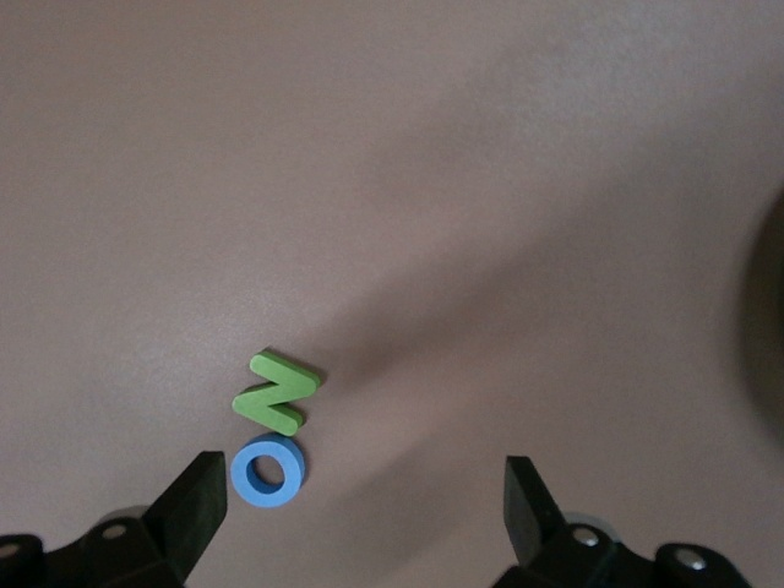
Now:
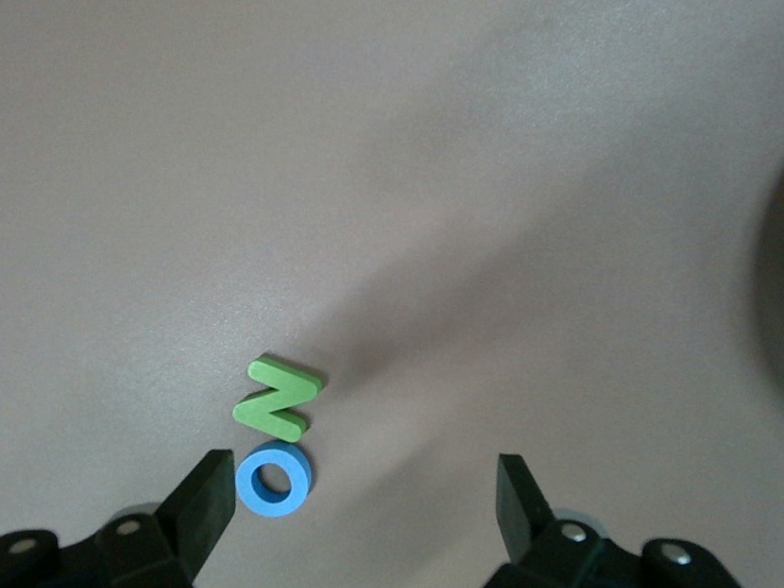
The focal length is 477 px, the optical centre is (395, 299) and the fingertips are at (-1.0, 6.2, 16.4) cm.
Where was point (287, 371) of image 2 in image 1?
[287, 367]
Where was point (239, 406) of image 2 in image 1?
[239, 397]
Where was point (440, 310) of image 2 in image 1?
[439, 317]
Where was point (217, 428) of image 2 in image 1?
[216, 417]
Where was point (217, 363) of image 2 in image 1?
[220, 354]
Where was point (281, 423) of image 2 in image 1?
[278, 416]
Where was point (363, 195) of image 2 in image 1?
[371, 201]
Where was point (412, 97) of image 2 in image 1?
[424, 110]
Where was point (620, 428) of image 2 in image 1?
[607, 437]
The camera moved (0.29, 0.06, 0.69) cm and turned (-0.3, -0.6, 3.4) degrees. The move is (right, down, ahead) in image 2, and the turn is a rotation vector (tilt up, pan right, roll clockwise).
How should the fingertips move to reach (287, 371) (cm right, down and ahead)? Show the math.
Same point in image 1: (287, 367)
Lens distortion: small
Corrected for the turn = (287, 367) rotated by (0.3, 0.6, -3.4) degrees = (296, 370)
Shift in x = 296 - 287 = 9 px, too small to triangulate
Estimated depth ≈ 20.4 cm
Right of the camera = (x - centre x) × depth / focal length = (287 - 395) × 20.4 / 477 = -4.6 cm
Down from the camera = (y - centre y) × depth / focal length = (371 - 299) × 20.4 / 477 = 3.1 cm
From the fingertips = (right, down, depth) - fingertips = (-4.6, 3.1, 20.4) - (-1.0, 6.2, 16.4) = (-3.6, -3.1, 4.0) cm
Would the fingertips close on that exact spot? no
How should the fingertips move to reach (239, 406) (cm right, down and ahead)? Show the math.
Same point in image 1: (239, 397)
Lens distortion: small
Corrected for the turn = (239, 397) rotated by (0.3, 0.6, -3.4) degrees = (251, 403)
Shift in x = 251 - 239 = 12 px
Pixels from centre = 251 - 395 = -144 px
Depth = (focal length × move right - pixels from centre × move ahead) / shift = (477 × 0.29 - (-144) × 0.69) / 12 = (138.33 - (-99.36)) / 12 = 237.69 / 12 = 19.8 cm
Right of the camera = (x - centre x) × depth / focal length = (239 - 395) × 19.8 / 477 = -6.5 cm
Down from the camera = (y - centre y) × depth / focal length = (406 - 299) × 19.8 / 477 = 4.4 cm
From the fingertips = (right, down, depth) - fingertips = (-6.5, 4.4, 19.8) - (-1.0, 6.2, 16.4) = (-5.5, -1.8, 3.4) cm
Would the fingertips close on that exact spot? no
